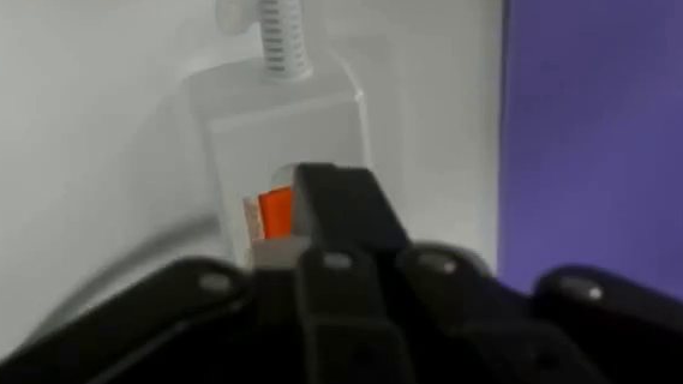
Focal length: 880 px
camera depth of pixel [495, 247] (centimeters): 34.8
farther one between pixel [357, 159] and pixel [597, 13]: pixel [597, 13]
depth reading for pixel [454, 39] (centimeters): 29.8
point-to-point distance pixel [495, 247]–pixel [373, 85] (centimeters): 8.6
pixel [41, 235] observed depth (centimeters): 29.3
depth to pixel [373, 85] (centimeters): 30.0
